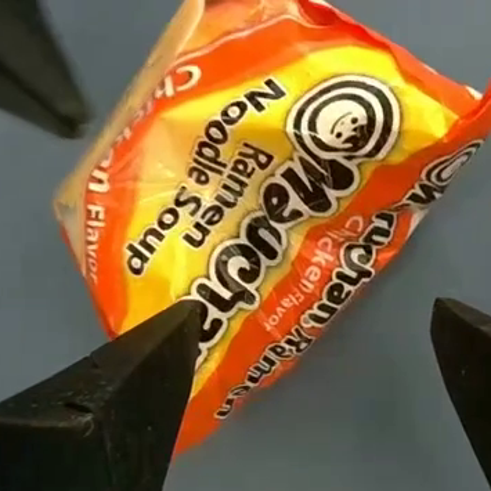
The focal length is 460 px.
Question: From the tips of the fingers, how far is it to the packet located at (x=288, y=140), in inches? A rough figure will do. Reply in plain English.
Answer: The packet located at (x=288, y=140) is located 2 inches from the end effector's fingertips.

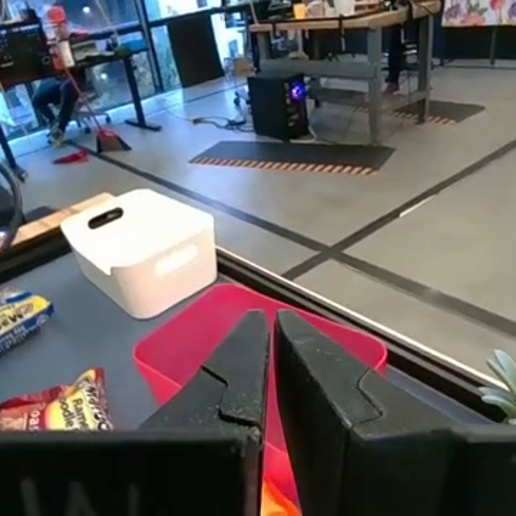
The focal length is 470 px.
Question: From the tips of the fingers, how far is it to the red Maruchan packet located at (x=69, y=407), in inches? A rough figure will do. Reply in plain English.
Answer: The red Maruchan packet located at (x=69, y=407) is located 13 inches from the end effector's fingertips.

